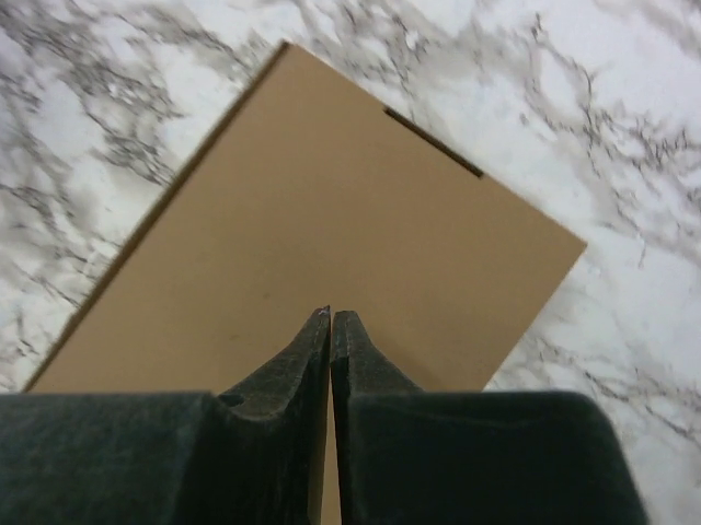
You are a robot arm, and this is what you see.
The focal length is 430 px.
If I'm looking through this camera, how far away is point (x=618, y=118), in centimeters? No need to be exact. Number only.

27

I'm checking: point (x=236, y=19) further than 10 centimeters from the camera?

yes

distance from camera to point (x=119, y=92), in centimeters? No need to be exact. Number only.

29

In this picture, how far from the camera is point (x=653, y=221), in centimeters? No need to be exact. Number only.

27

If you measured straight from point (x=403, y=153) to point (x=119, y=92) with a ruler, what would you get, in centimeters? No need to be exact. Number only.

21

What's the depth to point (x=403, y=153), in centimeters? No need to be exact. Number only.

21

